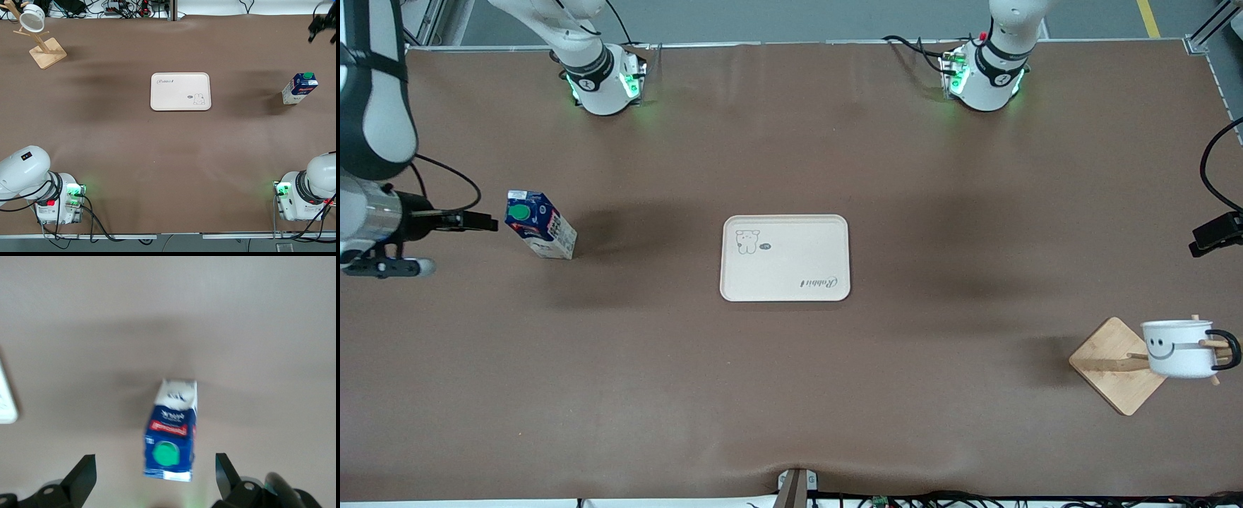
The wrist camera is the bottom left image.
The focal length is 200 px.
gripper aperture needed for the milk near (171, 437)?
0.078 m

